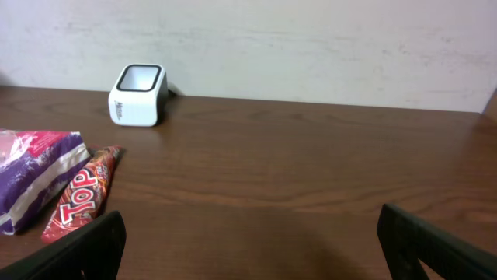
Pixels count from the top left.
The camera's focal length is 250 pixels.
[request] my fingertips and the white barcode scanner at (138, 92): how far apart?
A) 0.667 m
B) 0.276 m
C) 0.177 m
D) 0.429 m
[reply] D)
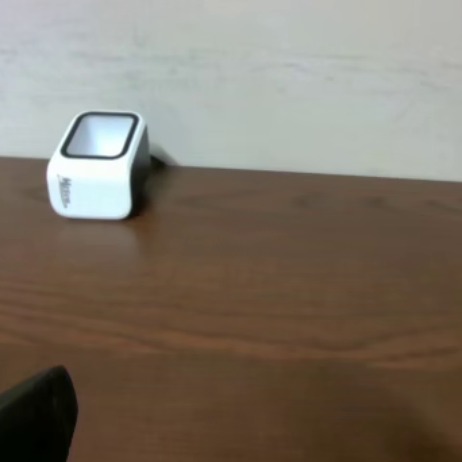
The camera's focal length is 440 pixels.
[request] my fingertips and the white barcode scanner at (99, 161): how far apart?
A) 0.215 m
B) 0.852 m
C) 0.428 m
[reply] C)
